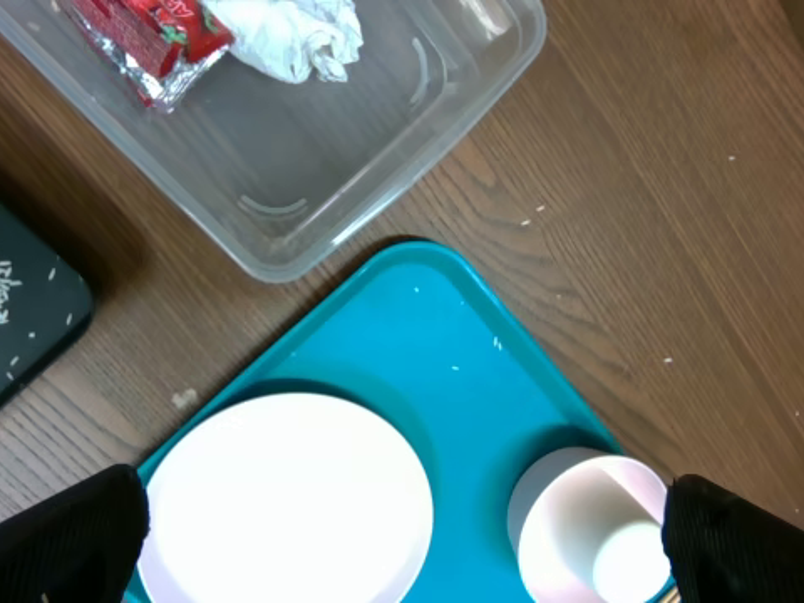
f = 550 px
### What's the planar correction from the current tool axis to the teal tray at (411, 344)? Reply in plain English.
To line the gripper up with the teal tray at (411, 344) in its own frame, it should move 3mm to the right and 114mm down.

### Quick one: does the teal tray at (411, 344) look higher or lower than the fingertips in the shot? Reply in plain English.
In the shot, the teal tray at (411, 344) appears higher than the fingertips.

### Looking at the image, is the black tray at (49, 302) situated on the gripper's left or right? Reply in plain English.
From the hand's current position, the black tray at (49, 302) is to the left.

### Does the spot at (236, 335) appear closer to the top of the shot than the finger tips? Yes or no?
Yes.

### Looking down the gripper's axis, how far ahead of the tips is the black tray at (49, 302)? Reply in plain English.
Along where the gripper points, the separation between its tips and the black tray at (49, 302) is 207mm.

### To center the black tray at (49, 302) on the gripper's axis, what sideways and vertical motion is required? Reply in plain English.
The alignment correction needed for the black tray at (49, 302) in the tool frame is 205mm to the left and 63mm down.

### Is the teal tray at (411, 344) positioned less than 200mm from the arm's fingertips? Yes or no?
No.

